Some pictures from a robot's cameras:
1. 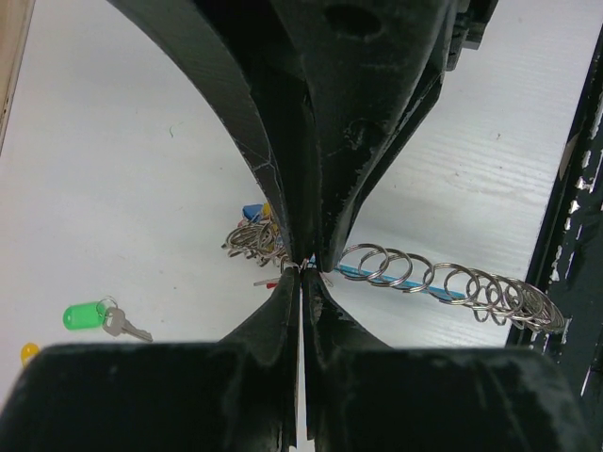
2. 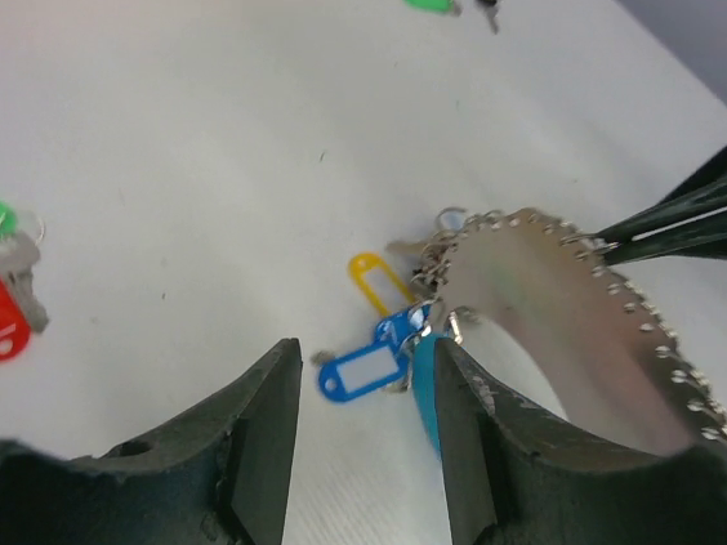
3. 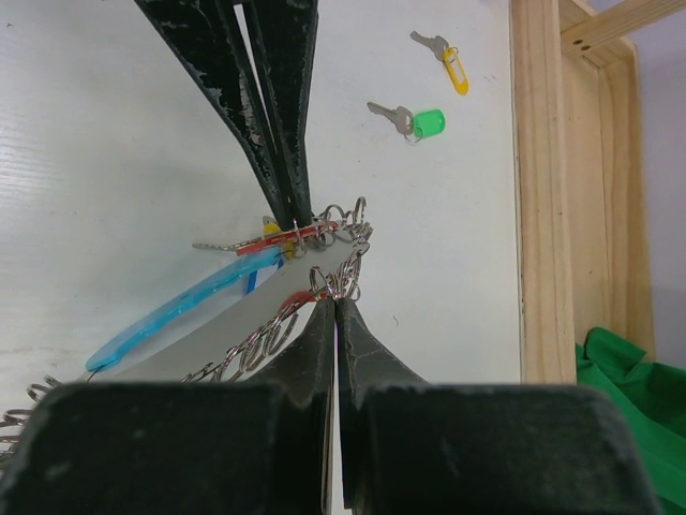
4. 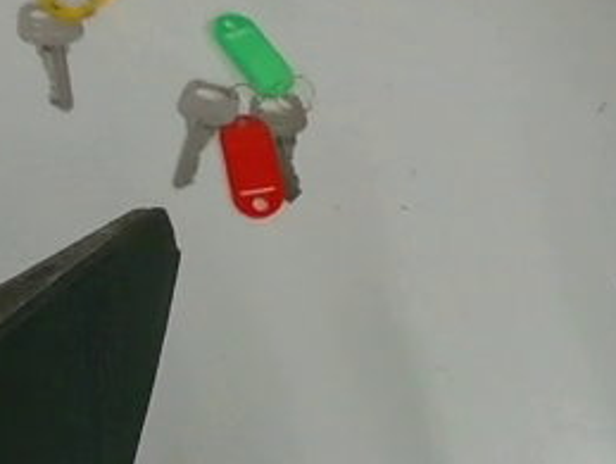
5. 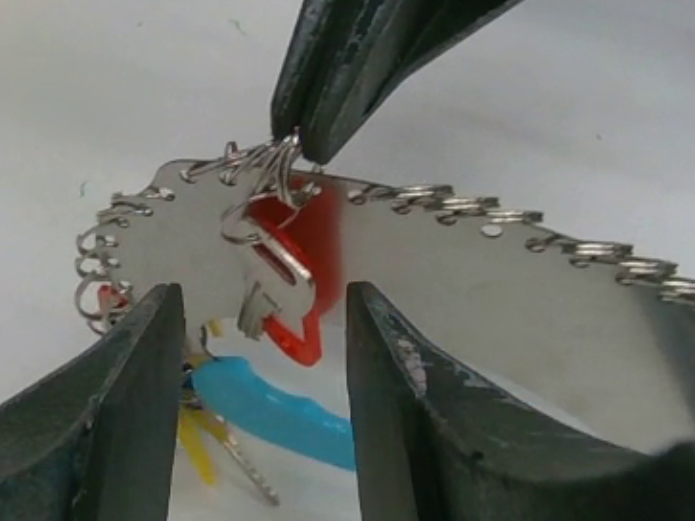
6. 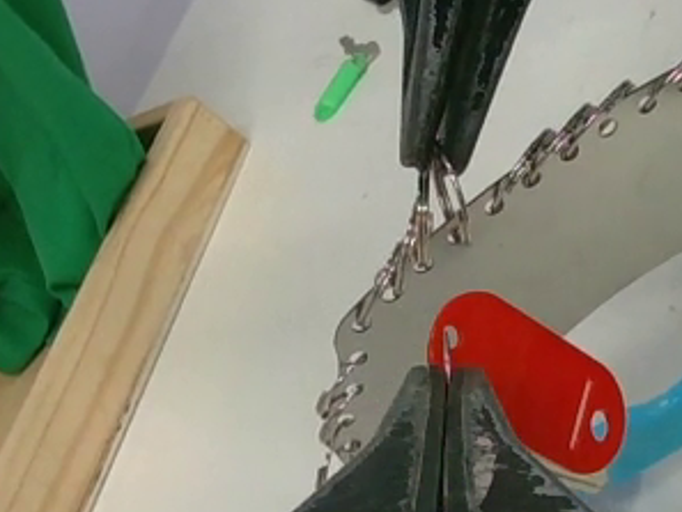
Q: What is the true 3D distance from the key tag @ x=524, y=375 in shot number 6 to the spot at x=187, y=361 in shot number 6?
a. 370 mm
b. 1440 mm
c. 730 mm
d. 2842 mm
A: a. 370 mm
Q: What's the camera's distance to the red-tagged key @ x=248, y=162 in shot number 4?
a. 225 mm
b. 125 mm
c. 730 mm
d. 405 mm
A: d. 405 mm
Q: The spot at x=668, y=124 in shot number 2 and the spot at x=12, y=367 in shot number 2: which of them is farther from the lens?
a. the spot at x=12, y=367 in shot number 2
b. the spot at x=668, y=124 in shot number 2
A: b. the spot at x=668, y=124 in shot number 2
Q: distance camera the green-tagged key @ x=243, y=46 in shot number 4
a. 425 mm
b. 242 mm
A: a. 425 mm
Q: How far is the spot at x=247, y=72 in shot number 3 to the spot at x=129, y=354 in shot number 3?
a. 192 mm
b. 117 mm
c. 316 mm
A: a. 192 mm
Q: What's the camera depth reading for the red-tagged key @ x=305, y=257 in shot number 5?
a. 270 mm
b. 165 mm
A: b. 165 mm
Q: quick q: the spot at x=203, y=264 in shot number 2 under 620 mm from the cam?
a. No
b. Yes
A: b. Yes
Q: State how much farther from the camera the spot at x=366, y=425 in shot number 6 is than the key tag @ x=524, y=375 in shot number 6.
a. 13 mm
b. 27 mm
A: b. 27 mm
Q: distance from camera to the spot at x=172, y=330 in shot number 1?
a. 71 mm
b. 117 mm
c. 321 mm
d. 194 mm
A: c. 321 mm
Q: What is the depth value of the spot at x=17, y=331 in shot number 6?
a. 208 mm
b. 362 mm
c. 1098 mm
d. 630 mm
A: d. 630 mm
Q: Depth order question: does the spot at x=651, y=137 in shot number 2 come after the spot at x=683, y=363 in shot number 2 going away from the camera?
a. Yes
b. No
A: a. Yes
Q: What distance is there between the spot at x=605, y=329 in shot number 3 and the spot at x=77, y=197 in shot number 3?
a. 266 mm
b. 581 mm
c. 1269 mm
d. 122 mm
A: b. 581 mm
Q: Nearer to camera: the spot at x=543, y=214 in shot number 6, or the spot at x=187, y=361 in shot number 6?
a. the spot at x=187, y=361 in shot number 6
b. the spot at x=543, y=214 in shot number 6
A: b. the spot at x=543, y=214 in shot number 6
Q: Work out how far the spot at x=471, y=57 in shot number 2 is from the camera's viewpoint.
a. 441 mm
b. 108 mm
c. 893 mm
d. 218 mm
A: a. 441 mm
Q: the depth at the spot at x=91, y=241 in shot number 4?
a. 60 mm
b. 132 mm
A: b. 132 mm
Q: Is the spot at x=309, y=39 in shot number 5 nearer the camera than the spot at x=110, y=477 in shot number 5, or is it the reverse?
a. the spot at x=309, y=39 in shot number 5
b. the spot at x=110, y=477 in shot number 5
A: b. the spot at x=110, y=477 in shot number 5
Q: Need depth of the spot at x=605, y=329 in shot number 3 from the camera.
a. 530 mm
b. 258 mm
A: a. 530 mm
